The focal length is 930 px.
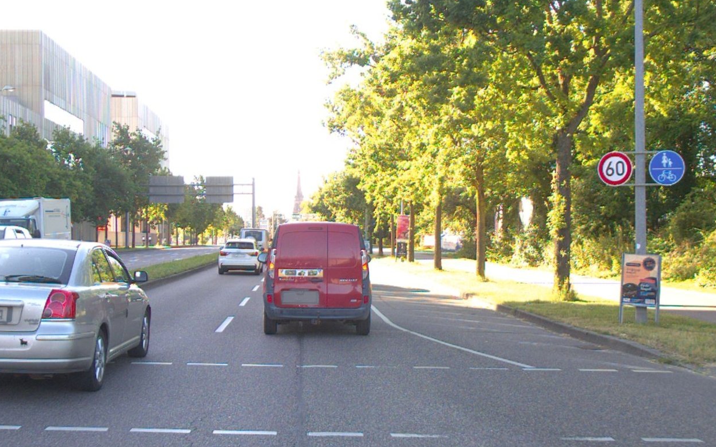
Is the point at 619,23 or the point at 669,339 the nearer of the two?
the point at 669,339

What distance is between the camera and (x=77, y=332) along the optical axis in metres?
8.18

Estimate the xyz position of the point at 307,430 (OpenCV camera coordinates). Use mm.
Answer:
(-422, 1658, 7775)

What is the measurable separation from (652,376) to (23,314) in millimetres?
7340

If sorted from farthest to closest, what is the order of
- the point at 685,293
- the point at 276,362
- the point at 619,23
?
the point at 685,293 > the point at 619,23 > the point at 276,362

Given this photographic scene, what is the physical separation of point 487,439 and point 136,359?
5221mm

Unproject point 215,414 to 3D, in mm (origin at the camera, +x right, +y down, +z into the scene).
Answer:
(-1268, 1625, 8210)

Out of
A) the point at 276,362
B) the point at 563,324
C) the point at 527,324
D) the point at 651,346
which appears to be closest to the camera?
the point at 276,362

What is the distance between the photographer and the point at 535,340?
14979 mm

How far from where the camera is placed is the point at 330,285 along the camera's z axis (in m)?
14.3

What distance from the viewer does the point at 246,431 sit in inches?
301

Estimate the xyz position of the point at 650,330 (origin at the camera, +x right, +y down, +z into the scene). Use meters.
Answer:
(4.69, 1.64, 15.14)

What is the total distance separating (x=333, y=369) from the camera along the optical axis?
11.3 m

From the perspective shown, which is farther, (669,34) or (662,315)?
(669,34)

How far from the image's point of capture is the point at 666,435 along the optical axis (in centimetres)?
795

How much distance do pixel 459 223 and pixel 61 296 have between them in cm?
6558

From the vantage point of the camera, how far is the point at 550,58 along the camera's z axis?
23451mm

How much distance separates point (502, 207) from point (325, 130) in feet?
39.5

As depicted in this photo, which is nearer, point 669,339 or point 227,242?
point 669,339

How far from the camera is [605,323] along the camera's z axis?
650 inches

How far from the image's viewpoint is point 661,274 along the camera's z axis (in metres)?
31.1

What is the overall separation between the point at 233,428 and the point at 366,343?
21.2 feet

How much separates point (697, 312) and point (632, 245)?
49.4ft
